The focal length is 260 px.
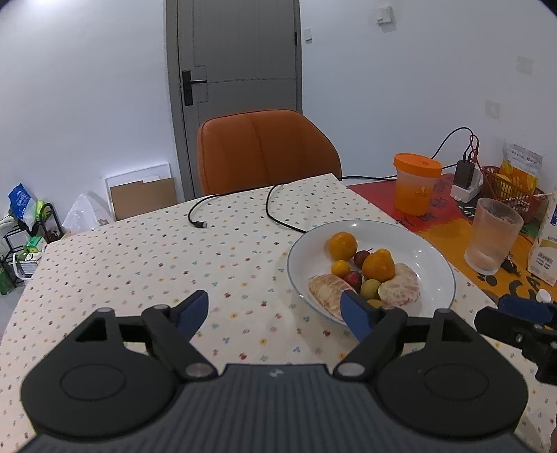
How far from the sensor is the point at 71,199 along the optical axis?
1364 millimetres

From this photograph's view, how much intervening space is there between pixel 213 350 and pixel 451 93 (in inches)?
39.23

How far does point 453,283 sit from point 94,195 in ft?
6.185

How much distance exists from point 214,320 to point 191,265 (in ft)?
0.358

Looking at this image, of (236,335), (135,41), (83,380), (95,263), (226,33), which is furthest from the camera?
(226,33)

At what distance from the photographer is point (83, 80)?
105.1 cm

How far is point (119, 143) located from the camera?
1358 mm

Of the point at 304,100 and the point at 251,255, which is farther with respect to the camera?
the point at 304,100

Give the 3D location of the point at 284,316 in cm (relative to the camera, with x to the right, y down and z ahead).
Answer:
(1.0, 9.1, 27.5)

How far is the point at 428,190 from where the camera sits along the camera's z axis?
0.437 metres

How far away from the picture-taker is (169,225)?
45.6 cm

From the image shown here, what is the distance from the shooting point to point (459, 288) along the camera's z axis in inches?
11.21

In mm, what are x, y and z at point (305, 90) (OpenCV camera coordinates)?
(202, -982, 1586)

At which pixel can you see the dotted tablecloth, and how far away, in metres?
(156,264), 0.354 metres

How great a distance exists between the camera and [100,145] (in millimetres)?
1307

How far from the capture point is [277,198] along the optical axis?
536 millimetres

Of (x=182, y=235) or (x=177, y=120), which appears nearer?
(x=182, y=235)

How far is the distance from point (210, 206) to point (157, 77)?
1309 millimetres
